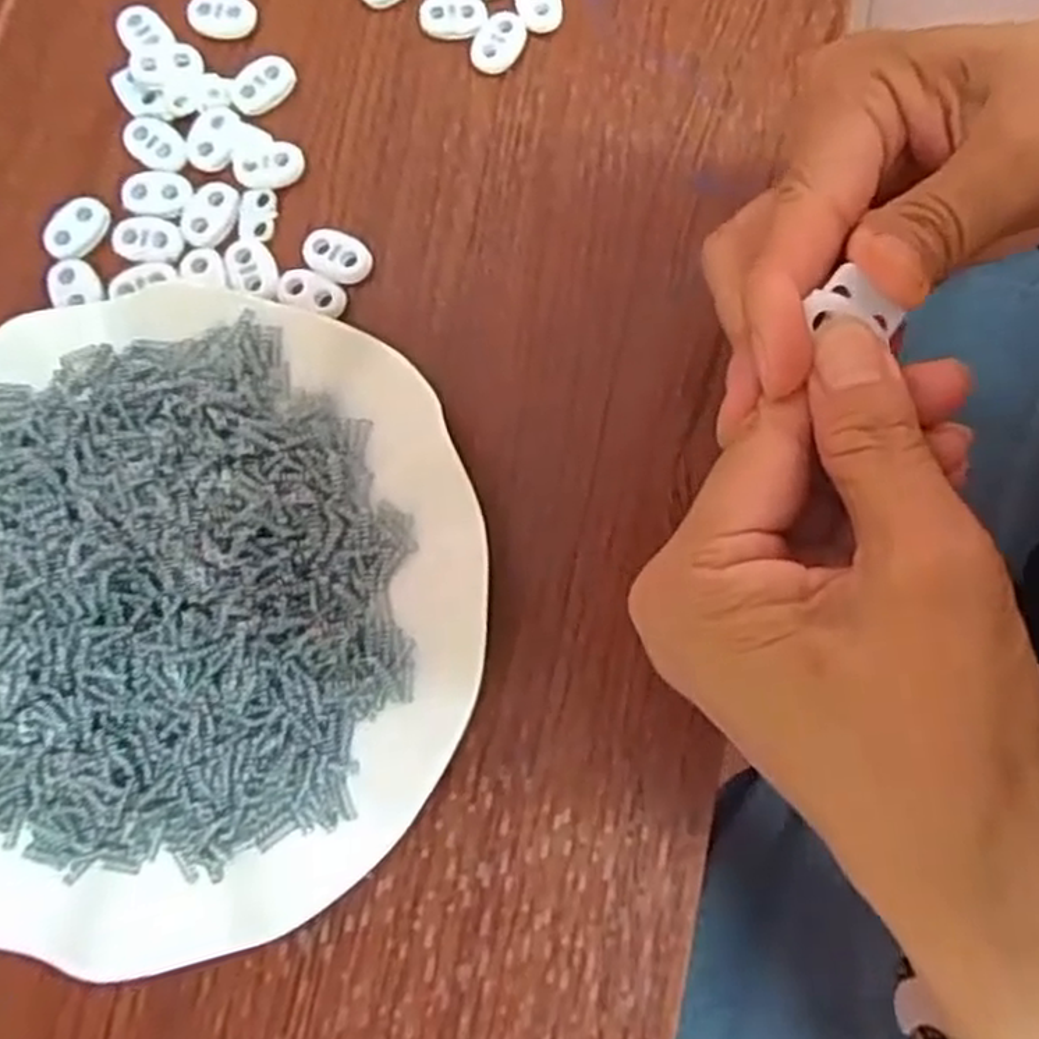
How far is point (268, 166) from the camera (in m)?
0.320
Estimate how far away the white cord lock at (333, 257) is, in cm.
31.6
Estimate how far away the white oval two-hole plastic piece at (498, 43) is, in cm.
33.1
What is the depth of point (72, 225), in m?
0.315
